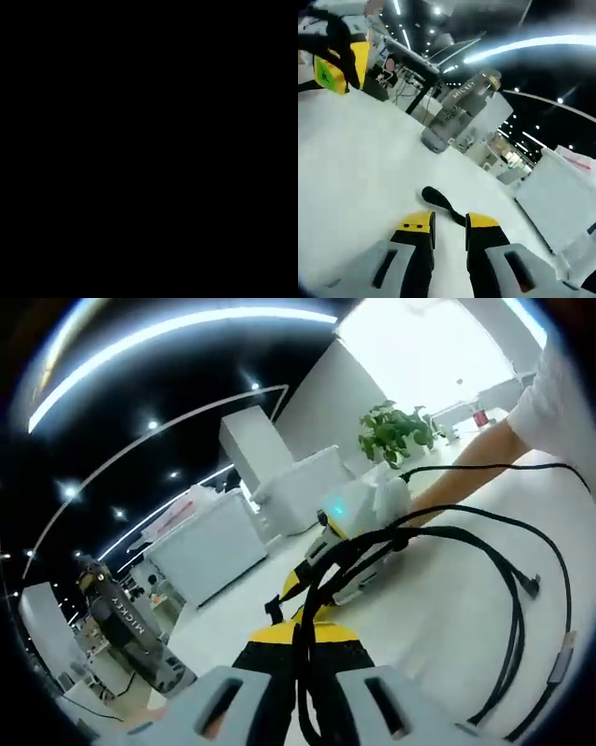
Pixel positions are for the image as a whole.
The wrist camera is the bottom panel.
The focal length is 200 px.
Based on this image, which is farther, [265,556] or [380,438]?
[380,438]

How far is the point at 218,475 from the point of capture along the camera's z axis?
4882 mm

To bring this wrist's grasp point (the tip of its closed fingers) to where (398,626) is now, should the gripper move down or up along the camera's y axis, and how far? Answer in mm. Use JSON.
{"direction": "down", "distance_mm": 41}

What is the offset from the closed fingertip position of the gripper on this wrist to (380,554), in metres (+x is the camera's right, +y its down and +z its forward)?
(0.081, -0.021, 0.067)

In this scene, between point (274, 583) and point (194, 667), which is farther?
point (274, 583)

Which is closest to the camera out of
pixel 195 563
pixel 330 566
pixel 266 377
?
pixel 330 566

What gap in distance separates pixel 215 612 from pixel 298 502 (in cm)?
48.0

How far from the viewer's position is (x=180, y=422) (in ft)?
7.92

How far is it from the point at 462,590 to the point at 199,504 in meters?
0.71

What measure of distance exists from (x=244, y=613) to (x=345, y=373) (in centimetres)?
314.9

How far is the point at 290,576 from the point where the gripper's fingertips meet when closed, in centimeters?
13.2

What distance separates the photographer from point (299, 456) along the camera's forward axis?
4.22 meters

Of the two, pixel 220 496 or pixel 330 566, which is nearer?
pixel 330 566

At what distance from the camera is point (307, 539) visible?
634 mm

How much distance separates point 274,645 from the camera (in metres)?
0.07

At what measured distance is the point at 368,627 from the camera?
0.17m

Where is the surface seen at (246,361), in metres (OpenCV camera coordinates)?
(-0.818, -2.275, 1.942)

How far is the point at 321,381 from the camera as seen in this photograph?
8.613 feet

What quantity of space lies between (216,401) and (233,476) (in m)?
2.70

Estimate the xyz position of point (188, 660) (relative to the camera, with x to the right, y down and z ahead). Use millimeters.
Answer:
(-228, 263, 265)

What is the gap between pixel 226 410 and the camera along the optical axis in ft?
9.49

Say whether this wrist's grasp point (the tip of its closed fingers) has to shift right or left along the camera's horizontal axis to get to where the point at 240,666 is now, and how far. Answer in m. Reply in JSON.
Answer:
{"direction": "left", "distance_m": 0.021}

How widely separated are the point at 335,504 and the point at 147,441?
11.586ft

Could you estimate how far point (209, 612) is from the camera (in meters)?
0.48

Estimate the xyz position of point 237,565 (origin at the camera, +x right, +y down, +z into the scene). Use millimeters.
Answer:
(-241, 141, 660)

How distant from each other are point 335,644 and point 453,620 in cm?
11.6

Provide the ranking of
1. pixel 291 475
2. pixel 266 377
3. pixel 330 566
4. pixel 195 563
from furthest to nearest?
pixel 266 377 > pixel 291 475 > pixel 195 563 > pixel 330 566
